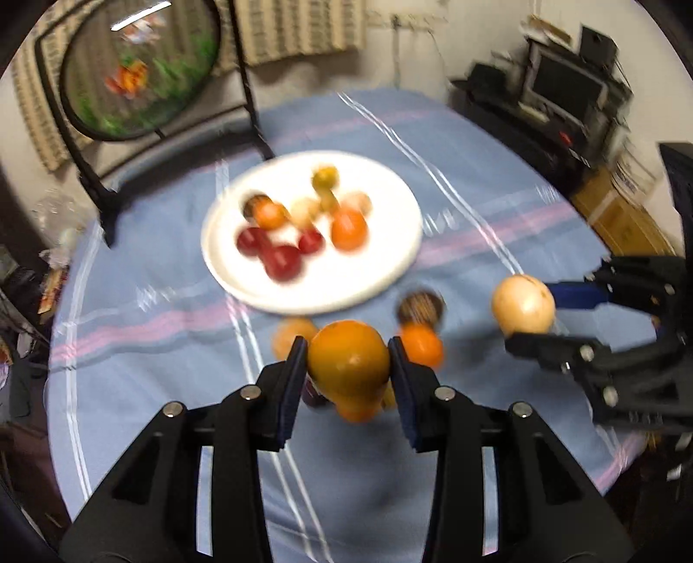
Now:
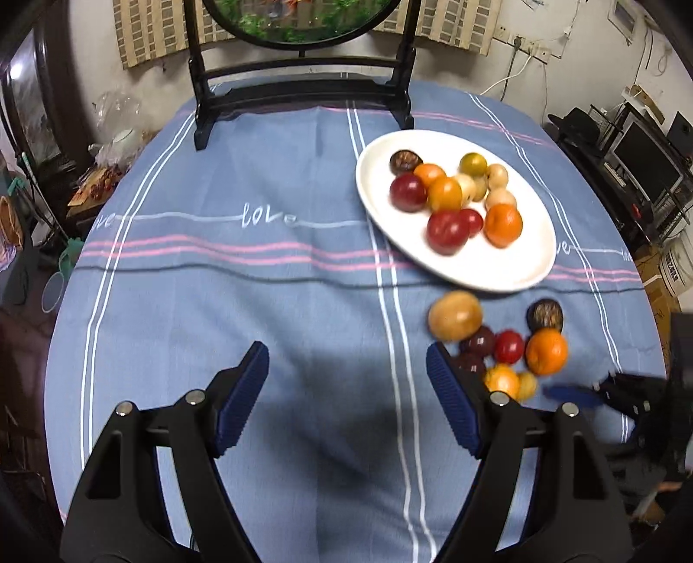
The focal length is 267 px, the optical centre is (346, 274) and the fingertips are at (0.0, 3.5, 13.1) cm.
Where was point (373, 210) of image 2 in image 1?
[214, 270]
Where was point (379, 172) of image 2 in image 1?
[229, 225]
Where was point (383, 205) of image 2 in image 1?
[233, 257]
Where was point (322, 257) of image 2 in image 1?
[192, 318]
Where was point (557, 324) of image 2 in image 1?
[429, 314]
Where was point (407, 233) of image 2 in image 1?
[255, 275]
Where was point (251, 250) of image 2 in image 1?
[147, 326]
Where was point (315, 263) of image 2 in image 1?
[187, 325]
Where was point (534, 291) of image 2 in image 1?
[403, 283]
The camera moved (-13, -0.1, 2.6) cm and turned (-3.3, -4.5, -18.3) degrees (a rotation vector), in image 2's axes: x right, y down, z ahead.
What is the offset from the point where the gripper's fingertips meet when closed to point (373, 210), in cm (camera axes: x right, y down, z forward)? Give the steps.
Match in image 1: (214, 270)
Lens distortion: too large to triangulate
Depth: about 23.2 cm
Right of the camera = (x - centre x) * depth / focal length = (373 - 346) * 23.2 / 267 = 2.3 cm
Down from the camera = (y - centre y) * depth / focal length = (210 - 274) * 23.2 / 267 = -5.6 cm
From the fingertips = (right, down, depth) - fingertips = (2.3, -5.6, 23.2) - (0.0, 3.5, 13.1) = (2.3, -9.1, 10.1) cm
Is that point where the fingertips would close? no
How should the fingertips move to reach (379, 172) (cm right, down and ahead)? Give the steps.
Match in image 1: (229, 225)
Lens distortion: too large to triangulate
Depth: about 29.0 cm
Right of the camera: about 3.8 cm
Down from the camera: about -11.8 cm
From the fingertips = (right, down, depth) - fingertips = (3.8, -11.8, 29.0) - (0.0, 3.5, 13.1) = (3.8, -15.3, 15.9) cm
Is that point where the fingertips would close? no
